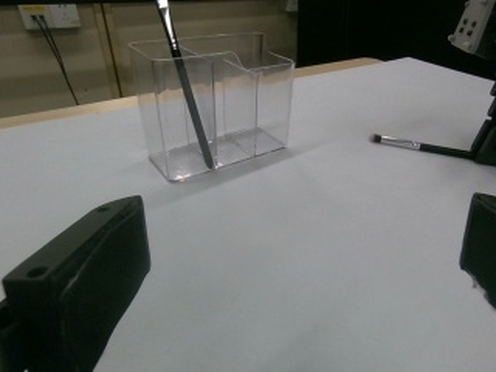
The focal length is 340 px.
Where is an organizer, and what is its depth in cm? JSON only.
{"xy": [241, 75], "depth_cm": 26.7}
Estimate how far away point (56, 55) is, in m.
1.22
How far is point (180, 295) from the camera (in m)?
0.19
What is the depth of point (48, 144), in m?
0.33
